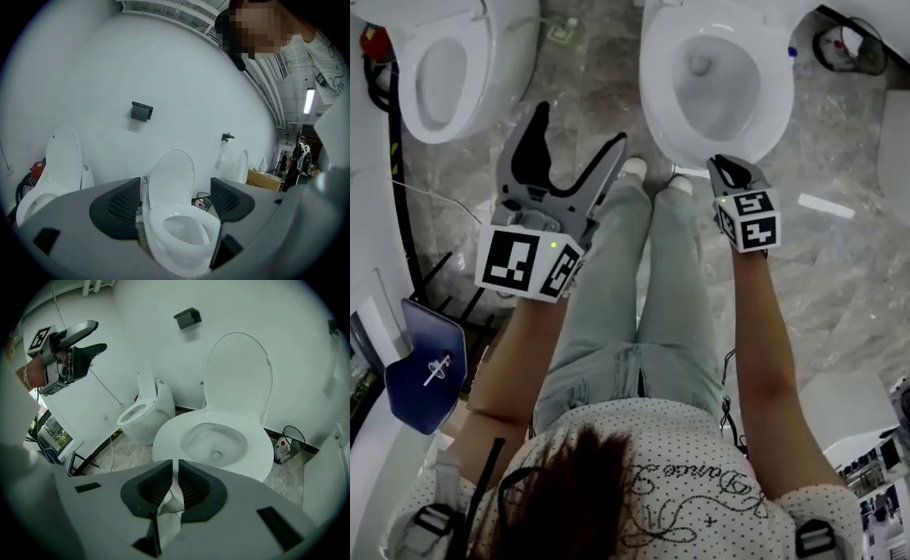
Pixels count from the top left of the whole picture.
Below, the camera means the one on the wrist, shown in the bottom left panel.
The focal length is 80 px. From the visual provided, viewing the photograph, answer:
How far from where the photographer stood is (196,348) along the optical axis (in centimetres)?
56.3

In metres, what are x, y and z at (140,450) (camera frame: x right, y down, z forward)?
(-0.412, 0.356, 0.895)

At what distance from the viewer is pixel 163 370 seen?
0.971 metres

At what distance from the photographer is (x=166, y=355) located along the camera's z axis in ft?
2.585

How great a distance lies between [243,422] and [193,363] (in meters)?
0.669

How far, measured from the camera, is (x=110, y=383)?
3.177 feet

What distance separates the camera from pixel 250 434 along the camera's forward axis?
303 millimetres

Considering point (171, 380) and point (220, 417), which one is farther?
point (171, 380)

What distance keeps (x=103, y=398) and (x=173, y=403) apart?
1017 millimetres

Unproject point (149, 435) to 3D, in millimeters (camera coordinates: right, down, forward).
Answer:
(-257, 155, 795)

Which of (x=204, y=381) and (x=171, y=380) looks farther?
(x=171, y=380)

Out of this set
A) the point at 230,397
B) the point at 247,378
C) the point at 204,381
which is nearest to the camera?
the point at 247,378

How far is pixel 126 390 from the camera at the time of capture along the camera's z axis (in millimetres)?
1169

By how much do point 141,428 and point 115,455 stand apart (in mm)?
655

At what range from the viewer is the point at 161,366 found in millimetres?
952

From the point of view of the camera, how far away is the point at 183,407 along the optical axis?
1203mm

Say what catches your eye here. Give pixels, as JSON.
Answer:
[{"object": "crumpled white tissue", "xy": [170, 515]}, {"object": "black holder", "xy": [188, 317]}]

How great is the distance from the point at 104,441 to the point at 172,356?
151.8cm
